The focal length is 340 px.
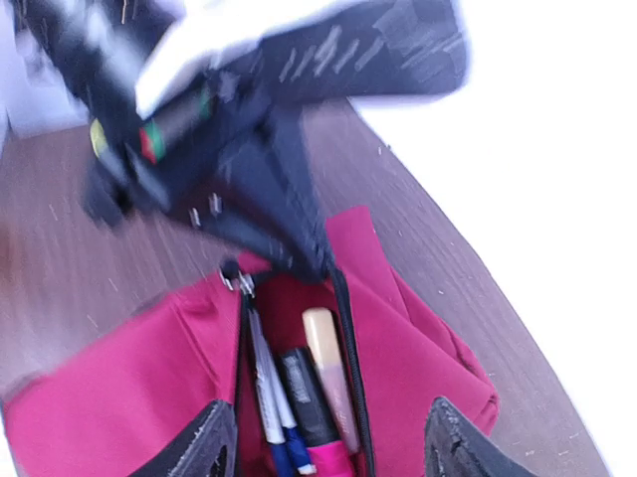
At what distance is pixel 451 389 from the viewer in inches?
8.75

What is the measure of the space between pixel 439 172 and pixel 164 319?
0.56 m

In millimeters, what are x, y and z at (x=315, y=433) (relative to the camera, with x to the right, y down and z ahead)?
(-6, 138, 209)

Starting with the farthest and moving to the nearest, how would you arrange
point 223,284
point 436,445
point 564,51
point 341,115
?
point 341,115 → point 564,51 → point 223,284 → point 436,445

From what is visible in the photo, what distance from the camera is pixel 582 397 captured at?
42.3 centimetres

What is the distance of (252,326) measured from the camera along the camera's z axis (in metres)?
0.22

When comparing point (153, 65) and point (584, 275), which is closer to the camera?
point (153, 65)

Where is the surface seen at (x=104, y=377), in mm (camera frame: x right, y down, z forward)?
(-128, 82, 156)

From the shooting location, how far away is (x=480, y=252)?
56.9 centimetres

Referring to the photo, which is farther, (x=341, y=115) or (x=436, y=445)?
(x=341, y=115)

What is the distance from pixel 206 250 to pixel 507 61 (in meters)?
0.54

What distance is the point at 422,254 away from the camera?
50.5cm

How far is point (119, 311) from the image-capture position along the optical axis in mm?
307

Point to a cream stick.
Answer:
(328, 368)

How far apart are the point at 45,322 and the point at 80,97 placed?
296mm

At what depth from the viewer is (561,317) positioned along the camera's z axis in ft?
1.49

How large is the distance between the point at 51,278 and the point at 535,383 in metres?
0.68

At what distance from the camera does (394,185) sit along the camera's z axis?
0.59 metres
